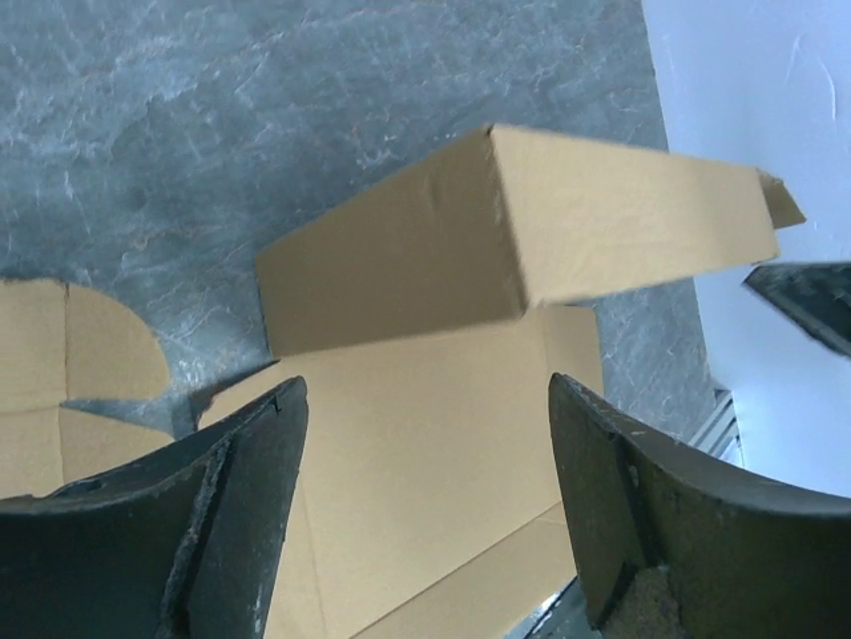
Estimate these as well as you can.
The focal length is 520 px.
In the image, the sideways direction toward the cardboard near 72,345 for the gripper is left.
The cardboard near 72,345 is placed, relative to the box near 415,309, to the left in this shot.
